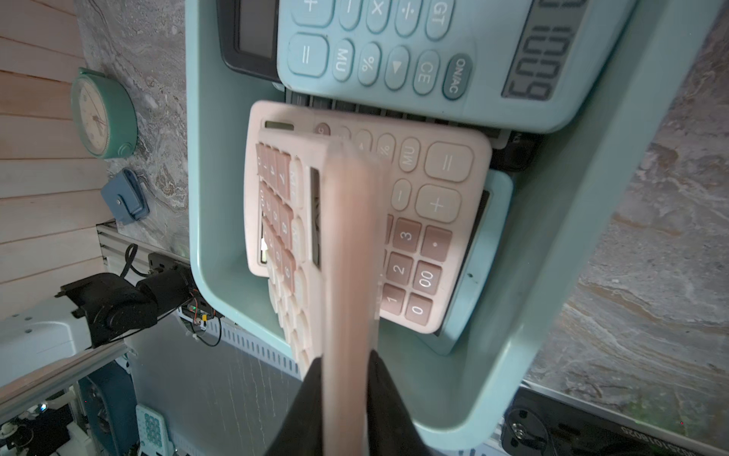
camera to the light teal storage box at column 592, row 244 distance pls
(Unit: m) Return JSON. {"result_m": 0.092}
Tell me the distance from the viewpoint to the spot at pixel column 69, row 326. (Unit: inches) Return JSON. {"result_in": 11.6}
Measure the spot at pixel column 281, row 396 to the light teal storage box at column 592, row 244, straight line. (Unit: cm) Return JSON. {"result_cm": 45.0}
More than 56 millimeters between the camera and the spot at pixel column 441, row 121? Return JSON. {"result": true}
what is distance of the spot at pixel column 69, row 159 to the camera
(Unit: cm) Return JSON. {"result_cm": 51.2}
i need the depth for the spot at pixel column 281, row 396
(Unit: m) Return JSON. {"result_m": 0.409}
